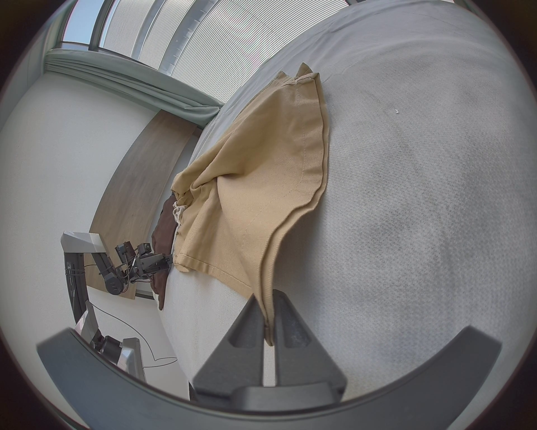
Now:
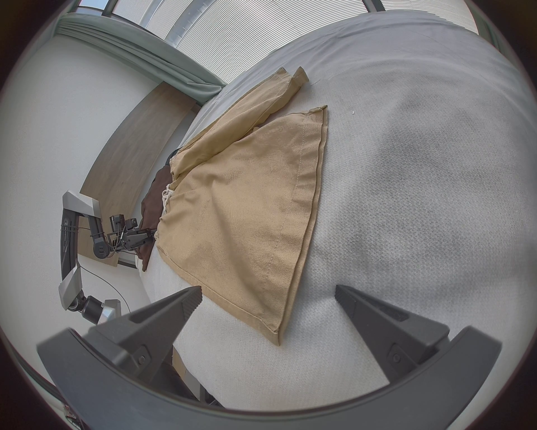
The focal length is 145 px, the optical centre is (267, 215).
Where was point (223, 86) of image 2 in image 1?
[221, 105]
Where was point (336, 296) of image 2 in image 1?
moved
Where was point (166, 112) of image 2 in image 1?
[168, 139]
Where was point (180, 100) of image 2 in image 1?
[181, 126]
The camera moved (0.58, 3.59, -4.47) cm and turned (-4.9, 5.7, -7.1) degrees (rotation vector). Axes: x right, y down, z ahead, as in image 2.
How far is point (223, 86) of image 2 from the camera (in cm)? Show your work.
Same point in image 1: (221, 105)
Lens distortion: too large to triangulate
Depth ~ 94.0 cm
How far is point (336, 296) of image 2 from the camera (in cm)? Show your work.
Same point in image 1: it moved, so can't triangulate
Depth ~ 7.5 cm
